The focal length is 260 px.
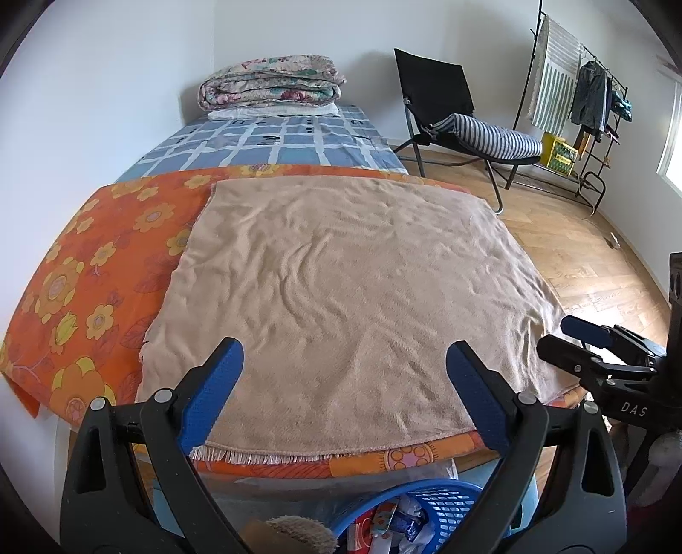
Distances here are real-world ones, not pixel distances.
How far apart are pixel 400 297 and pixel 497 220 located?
0.41 meters

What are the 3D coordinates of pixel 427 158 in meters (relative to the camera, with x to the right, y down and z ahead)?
(0.609, -0.790, 1.689)

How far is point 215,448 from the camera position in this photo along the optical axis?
193mm

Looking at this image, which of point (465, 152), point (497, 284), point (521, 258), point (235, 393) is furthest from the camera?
point (465, 152)

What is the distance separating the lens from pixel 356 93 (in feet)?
4.95

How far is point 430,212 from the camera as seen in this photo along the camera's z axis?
510mm

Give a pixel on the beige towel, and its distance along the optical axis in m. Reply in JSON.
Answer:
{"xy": [341, 290], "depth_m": 0.343}

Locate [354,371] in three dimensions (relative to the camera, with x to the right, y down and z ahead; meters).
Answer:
(0.013, 0.109, 0.267)

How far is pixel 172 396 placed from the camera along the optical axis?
6.3 cm

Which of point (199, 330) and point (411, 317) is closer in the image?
point (199, 330)

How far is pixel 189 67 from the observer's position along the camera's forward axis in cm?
91.7

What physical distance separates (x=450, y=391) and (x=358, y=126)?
1.14 metres

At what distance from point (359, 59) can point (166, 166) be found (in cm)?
143.9

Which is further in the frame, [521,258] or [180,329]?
[521,258]

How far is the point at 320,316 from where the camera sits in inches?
12.24

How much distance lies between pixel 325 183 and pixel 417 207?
0.20m

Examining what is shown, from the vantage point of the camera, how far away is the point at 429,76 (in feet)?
4.18

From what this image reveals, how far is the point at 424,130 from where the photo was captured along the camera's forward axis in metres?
1.06
